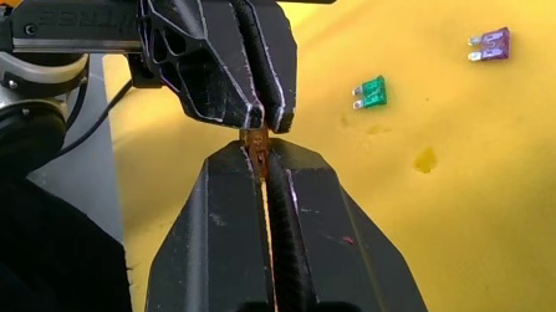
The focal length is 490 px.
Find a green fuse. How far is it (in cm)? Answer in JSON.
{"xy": [372, 91], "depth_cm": 27.6}
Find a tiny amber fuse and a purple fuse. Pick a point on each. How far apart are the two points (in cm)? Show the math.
Tiny amber fuse: pixel (258, 142), depth ≈ 8.8 cm
Purple fuse: pixel (489, 46), depth ≈ 24.7 cm
Difference across the image ≈ 13.9 cm
Depth difference = 24.7 - 8.8 = 15.9 cm
Total distance = sqrt(difference across the image^2 + depth difference^2) = sqrt(13.9^2 + 15.9^2) = 21.1 cm
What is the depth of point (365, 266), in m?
0.06
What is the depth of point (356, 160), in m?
0.26
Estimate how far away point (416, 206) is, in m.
0.23
